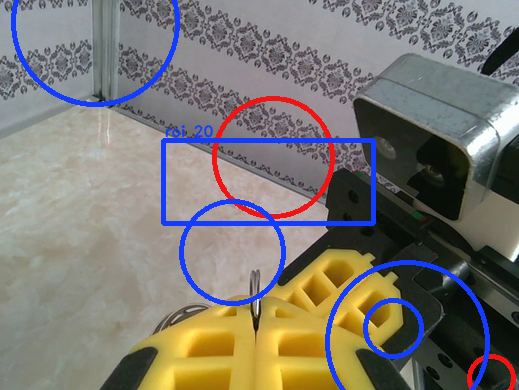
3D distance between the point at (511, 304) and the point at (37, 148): 0.614 meters
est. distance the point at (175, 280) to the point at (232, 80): 0.422 meters
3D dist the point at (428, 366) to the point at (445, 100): 0.126 meters
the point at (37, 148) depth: 0.518 meters
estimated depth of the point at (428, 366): 0.148 meters
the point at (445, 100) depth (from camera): 0.086 meters
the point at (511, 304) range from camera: 0.112 meters
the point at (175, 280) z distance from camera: 0.414 meters
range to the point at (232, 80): 0.648 meters
